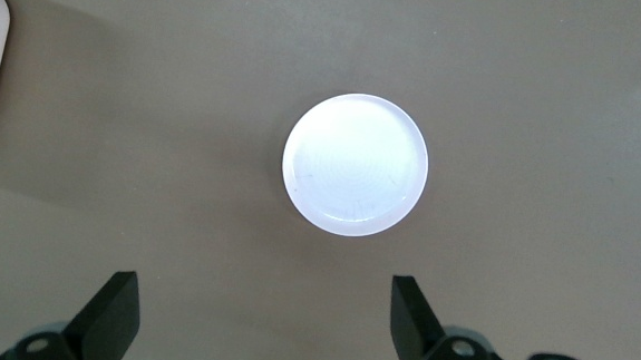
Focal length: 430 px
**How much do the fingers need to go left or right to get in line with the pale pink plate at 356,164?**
Right 9.1 cm.

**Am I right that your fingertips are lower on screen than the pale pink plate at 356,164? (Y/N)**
Y.

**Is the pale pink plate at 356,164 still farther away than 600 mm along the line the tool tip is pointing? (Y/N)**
N.

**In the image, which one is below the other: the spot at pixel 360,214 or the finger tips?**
The finger tips.

